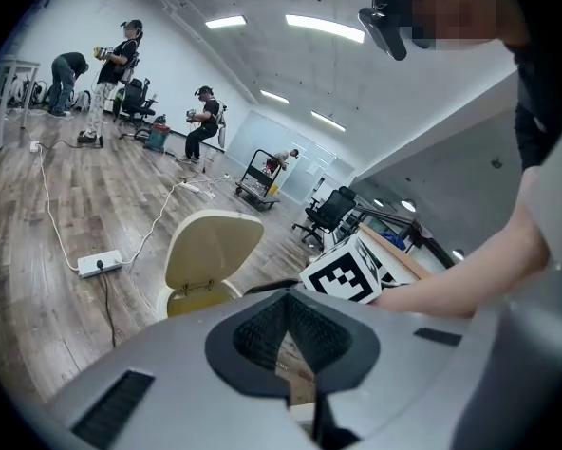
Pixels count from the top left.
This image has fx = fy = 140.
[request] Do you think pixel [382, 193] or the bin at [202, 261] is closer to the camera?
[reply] The bin at [202, 261]
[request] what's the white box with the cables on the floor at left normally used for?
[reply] supplying power to plugged-in devices
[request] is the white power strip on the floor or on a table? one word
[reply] floor
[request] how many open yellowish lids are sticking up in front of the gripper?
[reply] There is one open lid.
